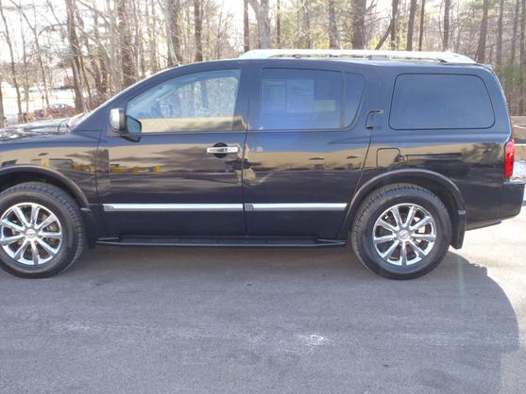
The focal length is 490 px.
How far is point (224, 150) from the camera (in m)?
3.938
